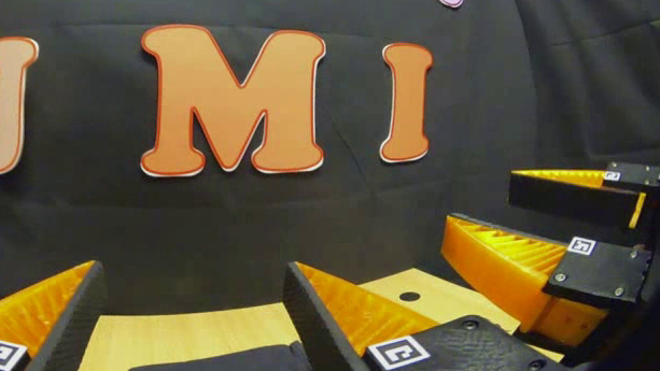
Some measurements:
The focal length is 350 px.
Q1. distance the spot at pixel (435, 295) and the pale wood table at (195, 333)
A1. 23.9 in

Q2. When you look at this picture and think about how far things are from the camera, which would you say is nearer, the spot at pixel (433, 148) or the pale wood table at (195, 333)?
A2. the pale wood table at (195, 333)

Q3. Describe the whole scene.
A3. Orange-brown letters, including an M and an I, are fixed to a black cloth backdrop above a pale wooden surface. Orange and black gripper fingers with black-and-white square markers reach in from the bottom, and similar orange and black parts are visible at the right.

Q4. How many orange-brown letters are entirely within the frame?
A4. Two letters.

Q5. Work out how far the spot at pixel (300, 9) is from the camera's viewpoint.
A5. 25.0 in

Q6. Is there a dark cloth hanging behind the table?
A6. Yes, a dark cloth covers the background.

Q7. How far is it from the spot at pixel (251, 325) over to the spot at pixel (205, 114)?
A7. 21.9 in

